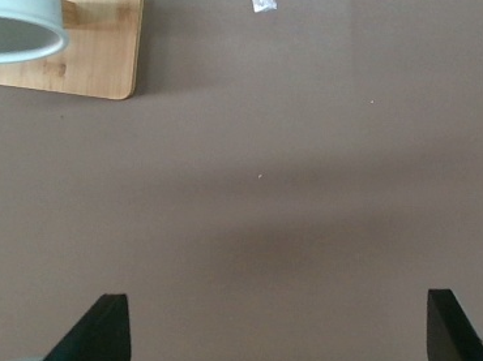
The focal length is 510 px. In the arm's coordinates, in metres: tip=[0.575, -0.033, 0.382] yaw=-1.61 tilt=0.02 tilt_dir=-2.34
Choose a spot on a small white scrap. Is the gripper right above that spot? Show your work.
Small white scrap: pixel (264, 1)
Going straight down, the gripper lands at: (298, 132)
Gap right in the picture ≈ -0.035 m
Gap up in the picture ≈ 0.142 m
Picture right, in the arm's axes = (cos(yaw), sin(yaw)) = (cos(-1.61), sin(-1.61)) = (-0.039, -0.999)
Picture up, in the arm's axes = (-sin(yaw), cos(yaw)) = (0.999, -0.039)
Move = gap right * picture right + gap up * picture up = -0.035 * (-0.039, -0.999) + 0.142 * (0.999, -0.039) = (0.143, 0.029) m
New position = tip + move = (0.575, -0.033) + (0.143, 0.029) = (0.718, -0.004) m
Length of the move = sqrt(0.143^2 + 0.029^2) = 0.146 m
Lined up (within 0.02 m)? 0.146 >= 0.02, so no
